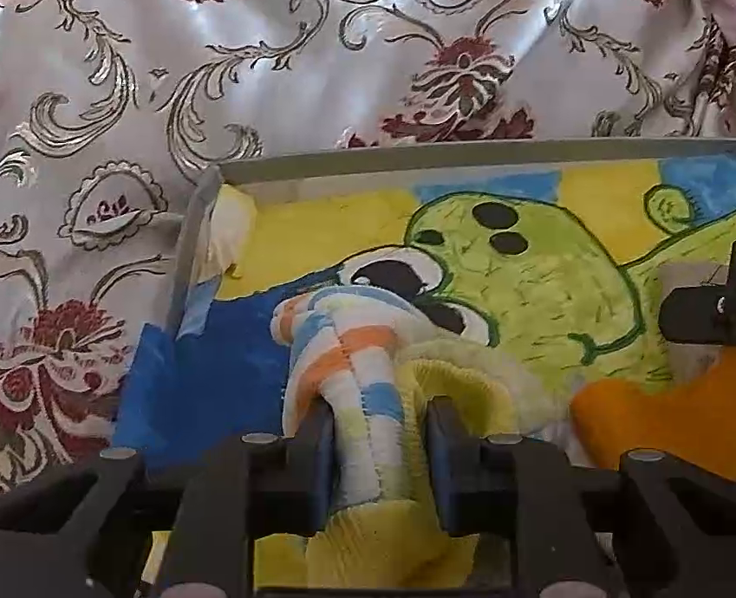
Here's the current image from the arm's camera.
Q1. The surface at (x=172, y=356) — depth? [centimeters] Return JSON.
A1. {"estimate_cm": 23.9}

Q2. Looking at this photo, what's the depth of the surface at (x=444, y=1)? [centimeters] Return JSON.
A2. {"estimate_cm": 43.8}

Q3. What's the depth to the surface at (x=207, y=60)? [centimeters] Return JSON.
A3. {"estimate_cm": 39.2}

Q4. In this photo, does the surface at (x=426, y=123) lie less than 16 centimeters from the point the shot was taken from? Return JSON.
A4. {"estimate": false}

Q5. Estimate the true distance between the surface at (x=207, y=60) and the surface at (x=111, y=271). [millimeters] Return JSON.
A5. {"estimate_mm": 164}

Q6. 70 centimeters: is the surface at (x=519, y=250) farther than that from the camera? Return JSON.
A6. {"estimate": false}

